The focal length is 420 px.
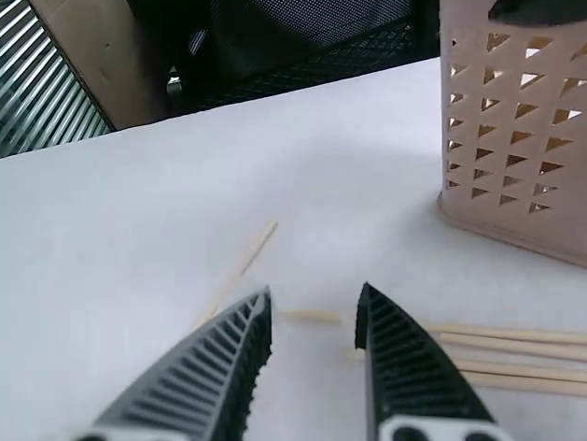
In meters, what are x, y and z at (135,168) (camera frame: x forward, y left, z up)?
(0.361, 0.135, 0.044)

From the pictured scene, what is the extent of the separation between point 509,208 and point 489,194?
0.039 feet

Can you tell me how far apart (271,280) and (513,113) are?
0.152 m

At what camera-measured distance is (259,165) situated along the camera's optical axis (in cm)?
32.7

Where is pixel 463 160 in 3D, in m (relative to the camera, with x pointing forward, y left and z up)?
(0.221, -0.088, 0.031)

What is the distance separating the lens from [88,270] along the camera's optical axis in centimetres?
29.0

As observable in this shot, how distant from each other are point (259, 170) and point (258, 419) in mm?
179

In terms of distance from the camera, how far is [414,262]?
9.49 inches

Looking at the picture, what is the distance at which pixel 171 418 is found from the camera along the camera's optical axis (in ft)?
0.278

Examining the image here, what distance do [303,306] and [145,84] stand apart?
740mm

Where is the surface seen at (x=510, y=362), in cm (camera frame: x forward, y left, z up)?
(19.6, -9.9, -6.4)

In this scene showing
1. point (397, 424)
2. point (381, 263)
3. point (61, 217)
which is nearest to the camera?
point (397, 424)

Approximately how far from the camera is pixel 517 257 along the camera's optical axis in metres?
0.230

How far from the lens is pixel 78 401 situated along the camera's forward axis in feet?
0.749

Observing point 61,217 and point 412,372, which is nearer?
point 412,372

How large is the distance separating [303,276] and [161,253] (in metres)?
0.102

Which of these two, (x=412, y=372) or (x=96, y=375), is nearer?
(x=412, y=372)

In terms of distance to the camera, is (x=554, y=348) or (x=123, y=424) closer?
(x=123, y=424)

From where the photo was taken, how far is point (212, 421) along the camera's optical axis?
8.5 cm

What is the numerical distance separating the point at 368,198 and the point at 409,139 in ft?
0.206

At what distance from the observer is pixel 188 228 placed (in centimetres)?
29.8

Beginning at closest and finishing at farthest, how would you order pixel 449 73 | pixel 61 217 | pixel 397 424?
pixel 397 424 → pixel 449 73 → pixel 61 217

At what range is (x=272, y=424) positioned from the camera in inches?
7.88
